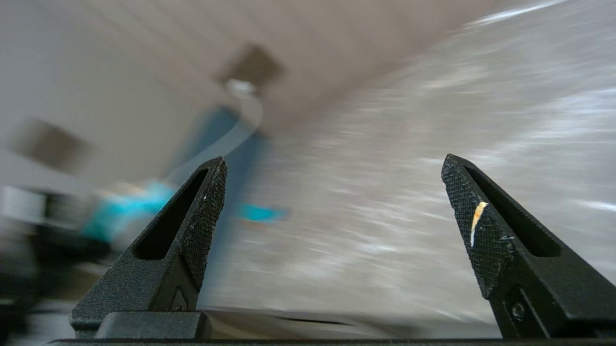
1. What's the depth of the spot at pixel <322, 203> in this frame (centimeters)? Just the number.
57.6
2. I want the one farther from the camera, the spot at pixel <599, 209> or the spot at pixel <78, 25>.
spot at pixel <78, 25>
3. How far do you reckon the spot at pixel <339, 71> is from the spot at pixel <599, 209> (centimeters)? Just the number.
54.3
4. is the spot at pixel <339, 71> nearer to camera compared to the spot at pixel <282, 284>
No.
5. Tell me how far into the scene the spot at pixel <541, 93> sits, measured from the camera. (Unit: centimeters) Just the number.
37.4
6. Compute the norm of the vector from the spot at pixel <78, 25> to the spot at pixel <541, 93>. (Unit: centimeters) Just the number.
99.5
7. Depth reading at the spot at pixel <431, 318> (centimeters)? Just the number.
32.6
